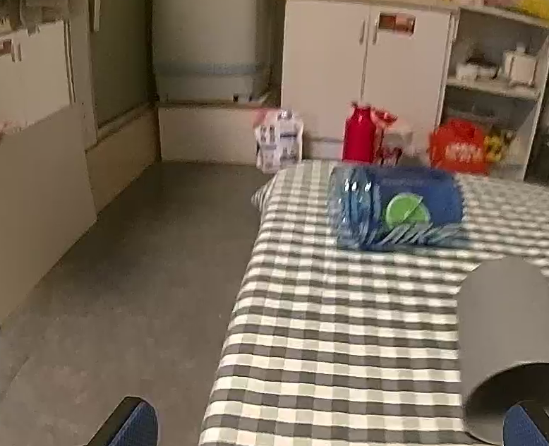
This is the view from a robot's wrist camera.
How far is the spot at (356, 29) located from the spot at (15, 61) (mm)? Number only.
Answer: 1322
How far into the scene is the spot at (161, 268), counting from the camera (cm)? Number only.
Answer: 124.6
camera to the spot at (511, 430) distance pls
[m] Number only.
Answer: 0.092
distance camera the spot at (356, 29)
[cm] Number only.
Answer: 170.7
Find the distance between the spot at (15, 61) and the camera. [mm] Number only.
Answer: 993
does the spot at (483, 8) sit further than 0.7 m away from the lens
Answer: yep
